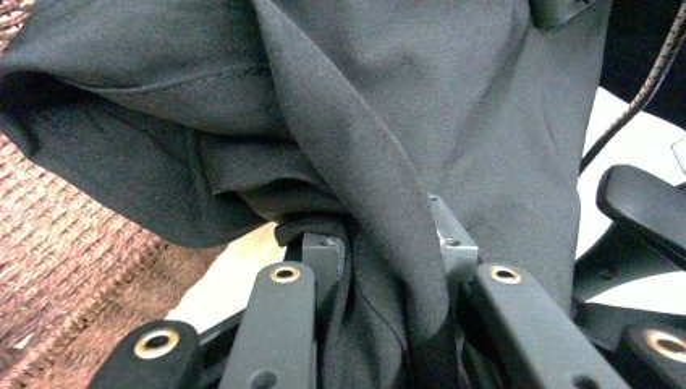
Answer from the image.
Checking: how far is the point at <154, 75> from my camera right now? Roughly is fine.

From the lens, the point at <154, 75> is about 8cm away.

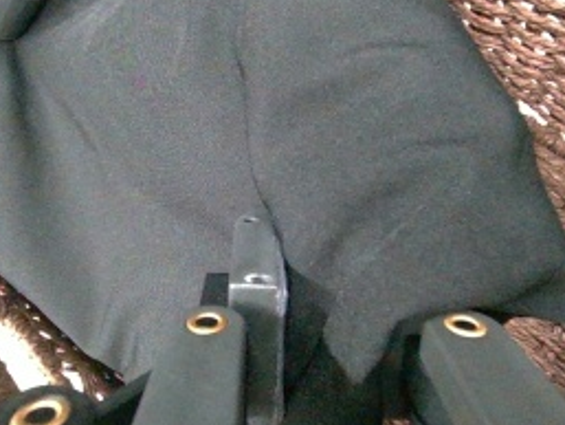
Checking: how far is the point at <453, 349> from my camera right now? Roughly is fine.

From the lens, the point at <453, 349> is about 7cm away.

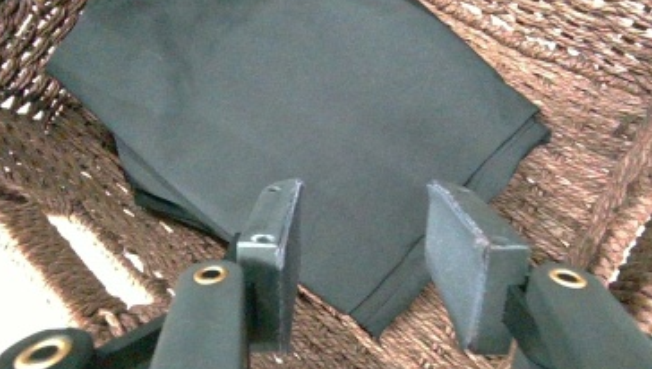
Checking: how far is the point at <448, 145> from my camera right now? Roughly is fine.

From the lens, the point at <448, 145> is about 19cm away.

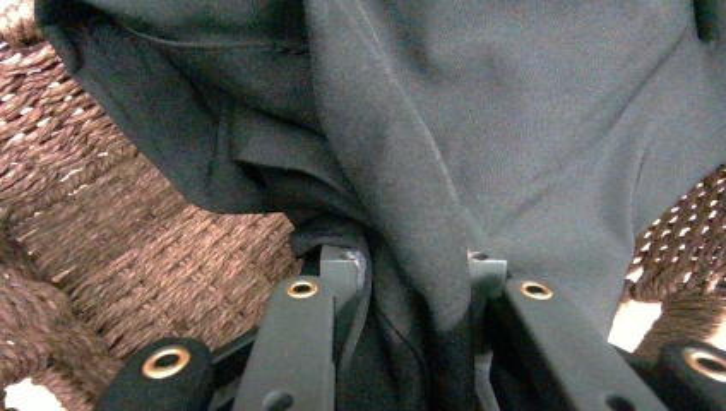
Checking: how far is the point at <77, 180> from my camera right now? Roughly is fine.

From the lens, the point at <77, 180> is about 21cm away.

